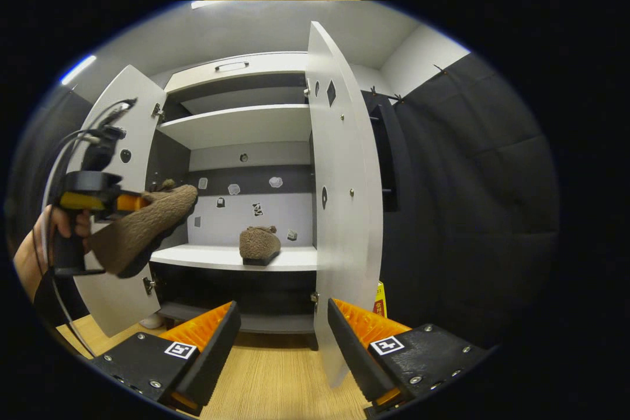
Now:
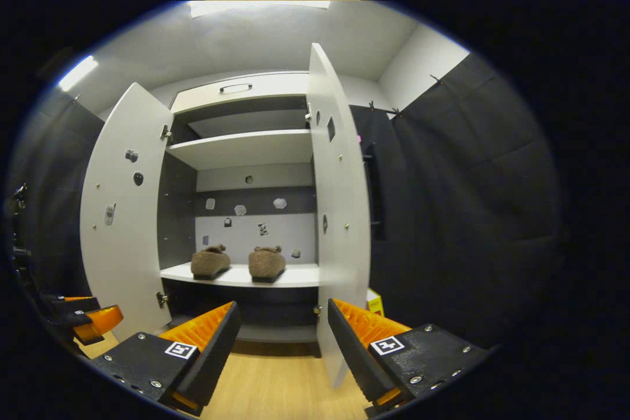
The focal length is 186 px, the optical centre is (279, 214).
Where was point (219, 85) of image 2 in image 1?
[214, 64]
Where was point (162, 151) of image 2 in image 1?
[152, 129]
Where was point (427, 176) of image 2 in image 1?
[430, 161]
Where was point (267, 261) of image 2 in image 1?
[260, 240]
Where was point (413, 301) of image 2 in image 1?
[413, 291]
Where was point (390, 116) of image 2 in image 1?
[391, 102]
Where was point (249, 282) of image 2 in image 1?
[240, 265]
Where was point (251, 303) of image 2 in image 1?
[242, 290]
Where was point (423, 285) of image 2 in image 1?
[423, 274]
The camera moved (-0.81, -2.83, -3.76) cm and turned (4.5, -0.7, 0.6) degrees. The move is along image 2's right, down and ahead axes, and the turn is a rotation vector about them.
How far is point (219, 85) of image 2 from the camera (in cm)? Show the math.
In image 1: (214, 64)
Lens distortion: too large to triangulate
Estimated depth ~ 48.7 cm
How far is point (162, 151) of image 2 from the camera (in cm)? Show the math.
In image 1: (152, 129)
Lens distortion: too large to triangulate
Estimated depth ~ 46.4 cm
